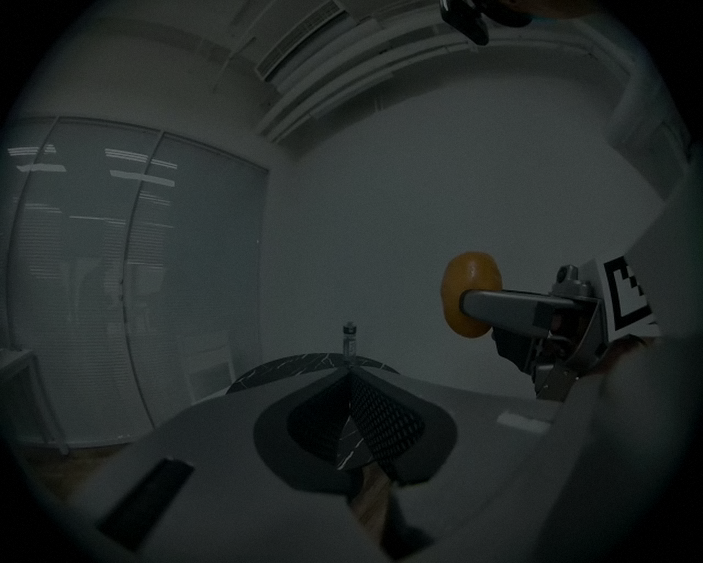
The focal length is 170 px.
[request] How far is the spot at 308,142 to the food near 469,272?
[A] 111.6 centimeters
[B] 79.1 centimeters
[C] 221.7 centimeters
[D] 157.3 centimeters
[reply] [C] 221.7 centimeters
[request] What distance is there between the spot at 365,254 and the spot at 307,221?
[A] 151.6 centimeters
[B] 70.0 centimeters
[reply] [B] 70.0 centimeters
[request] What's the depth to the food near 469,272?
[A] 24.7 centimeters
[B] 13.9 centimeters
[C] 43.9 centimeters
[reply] [B] 13.9 centimeters
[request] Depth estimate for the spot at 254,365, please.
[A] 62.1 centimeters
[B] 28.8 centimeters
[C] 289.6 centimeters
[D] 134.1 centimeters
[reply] [D] 134.1 centimeters
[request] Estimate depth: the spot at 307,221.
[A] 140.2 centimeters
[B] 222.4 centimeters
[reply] [A] 140.2 centimeters
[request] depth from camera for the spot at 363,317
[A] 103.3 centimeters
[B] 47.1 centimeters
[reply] [A] 103.3 centimeters
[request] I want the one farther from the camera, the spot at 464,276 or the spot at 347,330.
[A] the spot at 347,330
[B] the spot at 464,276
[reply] [A] the spot at 347,330
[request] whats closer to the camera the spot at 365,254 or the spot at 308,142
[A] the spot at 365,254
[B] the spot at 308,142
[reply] [A] the spot at 365,254
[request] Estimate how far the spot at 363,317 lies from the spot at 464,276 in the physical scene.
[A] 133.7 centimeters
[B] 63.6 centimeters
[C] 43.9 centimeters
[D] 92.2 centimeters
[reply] [D] 92.2 centimeters
